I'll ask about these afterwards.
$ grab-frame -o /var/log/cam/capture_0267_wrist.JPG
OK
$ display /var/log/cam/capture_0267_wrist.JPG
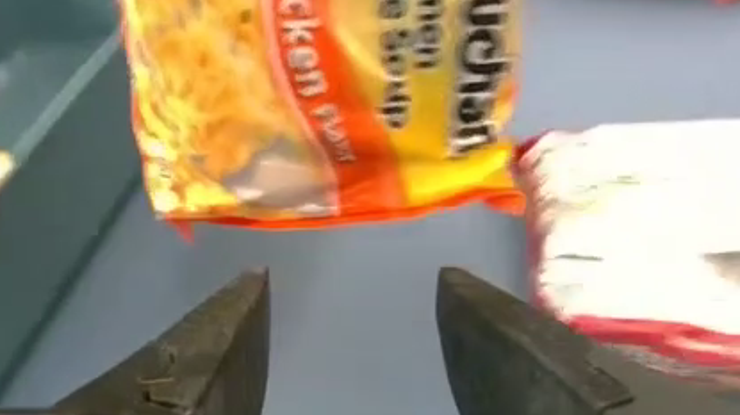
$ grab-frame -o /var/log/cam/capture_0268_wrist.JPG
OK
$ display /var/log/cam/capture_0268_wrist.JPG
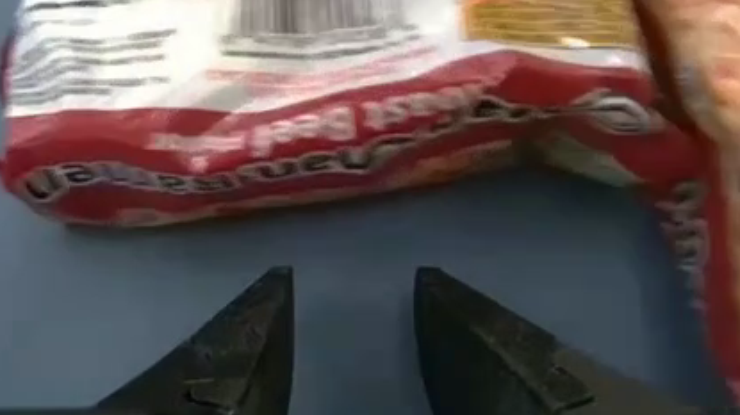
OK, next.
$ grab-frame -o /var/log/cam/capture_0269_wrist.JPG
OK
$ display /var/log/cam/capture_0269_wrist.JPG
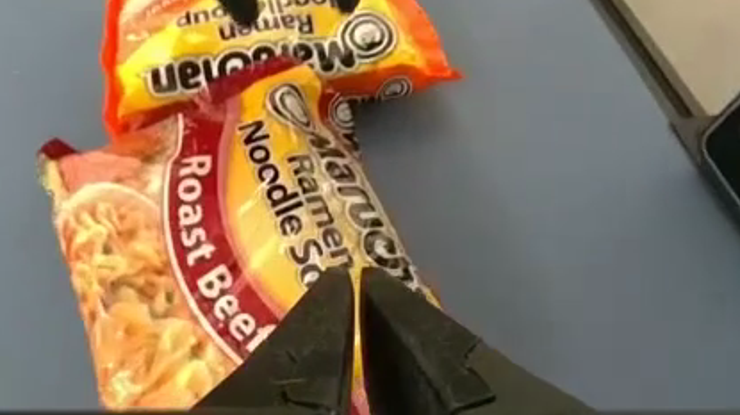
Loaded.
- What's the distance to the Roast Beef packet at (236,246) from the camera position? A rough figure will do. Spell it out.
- fifteen centimetres
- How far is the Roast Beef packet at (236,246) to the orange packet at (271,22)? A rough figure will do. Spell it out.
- ten centimetres
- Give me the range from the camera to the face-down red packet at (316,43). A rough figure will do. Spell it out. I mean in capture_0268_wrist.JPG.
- nine centimetres
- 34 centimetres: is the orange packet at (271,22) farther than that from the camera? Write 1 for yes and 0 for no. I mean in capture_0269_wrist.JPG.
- 0
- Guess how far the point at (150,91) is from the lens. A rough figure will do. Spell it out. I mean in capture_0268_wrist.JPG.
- nine centimetres
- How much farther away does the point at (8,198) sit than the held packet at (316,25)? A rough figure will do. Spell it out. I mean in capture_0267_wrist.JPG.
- five centimetres
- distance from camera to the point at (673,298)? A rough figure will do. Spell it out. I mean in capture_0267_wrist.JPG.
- eighteen centimetres
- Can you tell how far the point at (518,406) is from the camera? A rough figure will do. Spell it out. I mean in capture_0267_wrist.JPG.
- eight centimetres
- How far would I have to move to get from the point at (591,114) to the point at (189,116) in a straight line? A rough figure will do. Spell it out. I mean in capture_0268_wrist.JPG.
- six centimetres
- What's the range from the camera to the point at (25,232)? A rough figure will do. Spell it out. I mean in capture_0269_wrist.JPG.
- twenty centimetres
